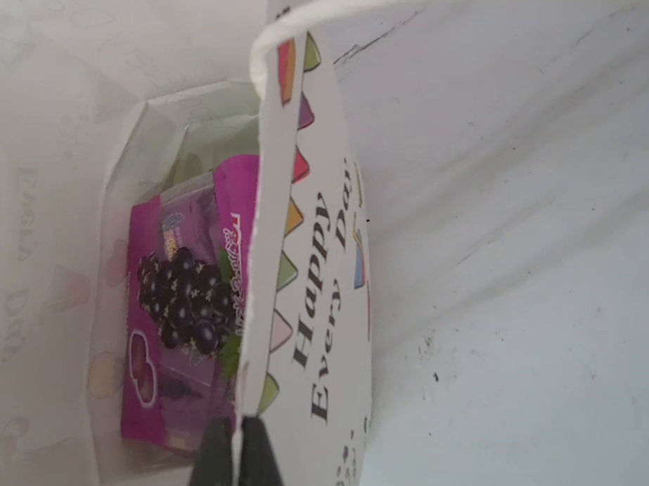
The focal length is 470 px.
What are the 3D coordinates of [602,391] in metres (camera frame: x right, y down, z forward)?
(0.146, 0.072, 0.306)

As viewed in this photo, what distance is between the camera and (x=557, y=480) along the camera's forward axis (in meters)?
0.30

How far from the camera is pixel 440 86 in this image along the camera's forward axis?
1.153 ft

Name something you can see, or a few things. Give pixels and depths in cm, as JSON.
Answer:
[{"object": "purple grape packet", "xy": [186, 302], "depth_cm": 26.2}]

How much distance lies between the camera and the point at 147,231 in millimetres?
276

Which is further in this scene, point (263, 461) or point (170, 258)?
point (170, 258)

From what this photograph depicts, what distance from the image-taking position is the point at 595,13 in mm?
339

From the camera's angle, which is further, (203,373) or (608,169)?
(608,169)

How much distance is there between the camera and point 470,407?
0.32 m

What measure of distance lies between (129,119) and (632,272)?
30.2 centimetres

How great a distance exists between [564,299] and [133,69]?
0.909 ft

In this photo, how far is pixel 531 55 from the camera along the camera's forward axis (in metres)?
0.34

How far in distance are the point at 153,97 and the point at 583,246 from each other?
0.27m

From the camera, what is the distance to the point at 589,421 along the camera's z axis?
30.5 cm

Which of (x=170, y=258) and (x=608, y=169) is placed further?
(x=608, y=169)

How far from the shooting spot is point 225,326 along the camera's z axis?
25.7cm

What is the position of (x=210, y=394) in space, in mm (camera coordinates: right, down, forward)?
(-64, 76, 260)

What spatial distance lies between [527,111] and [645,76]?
0.217 ft
